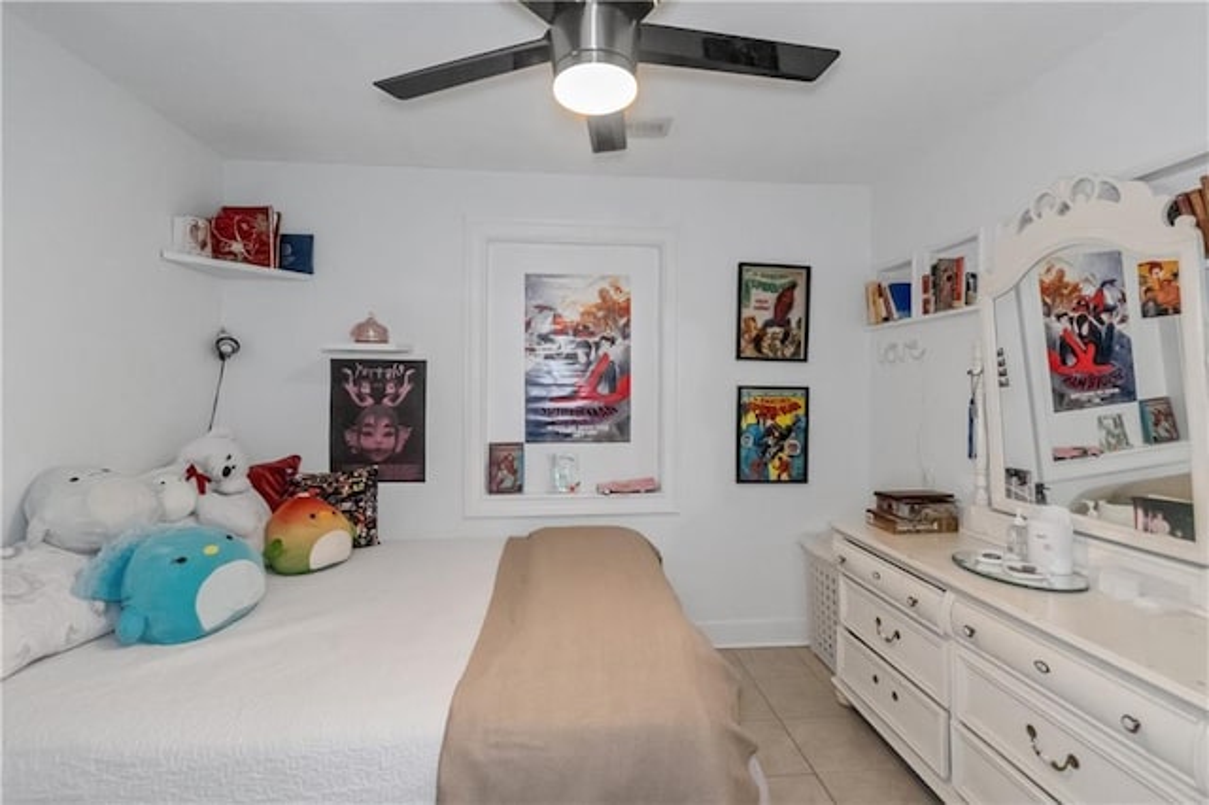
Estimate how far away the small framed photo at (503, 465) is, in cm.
296.1
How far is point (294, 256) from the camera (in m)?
2.750
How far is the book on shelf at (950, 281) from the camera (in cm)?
244.1
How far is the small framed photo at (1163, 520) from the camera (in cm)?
153.7
